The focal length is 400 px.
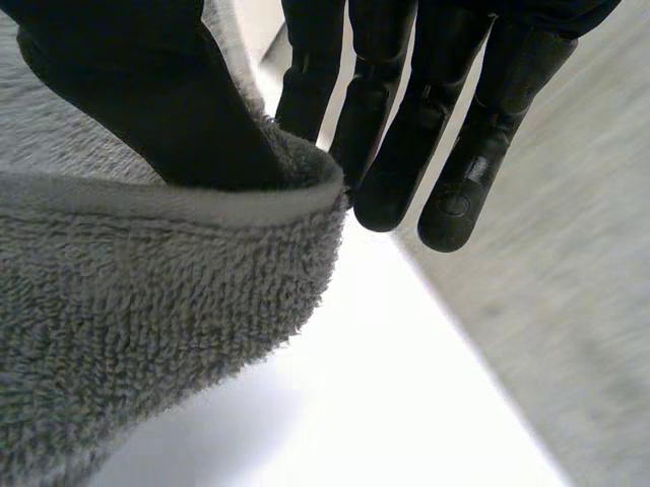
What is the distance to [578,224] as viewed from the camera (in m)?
0.59

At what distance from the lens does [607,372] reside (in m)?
0.58

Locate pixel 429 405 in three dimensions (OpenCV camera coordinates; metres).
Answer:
(0.152, 0.234, 0.564)

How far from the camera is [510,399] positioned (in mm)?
666

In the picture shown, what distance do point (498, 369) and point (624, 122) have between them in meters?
0.42

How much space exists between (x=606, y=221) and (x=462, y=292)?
24.4 cm

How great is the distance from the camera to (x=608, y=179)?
564 mm

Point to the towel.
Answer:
(153, 325)

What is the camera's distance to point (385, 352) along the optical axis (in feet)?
1.90

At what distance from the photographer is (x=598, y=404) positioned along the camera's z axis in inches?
23.08

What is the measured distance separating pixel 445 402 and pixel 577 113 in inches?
18.49

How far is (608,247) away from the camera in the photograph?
0.57 metres

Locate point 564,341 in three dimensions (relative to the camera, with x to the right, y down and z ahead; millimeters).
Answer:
(374, 156, 611)

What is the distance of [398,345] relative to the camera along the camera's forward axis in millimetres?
604

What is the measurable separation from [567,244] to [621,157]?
13.8cm
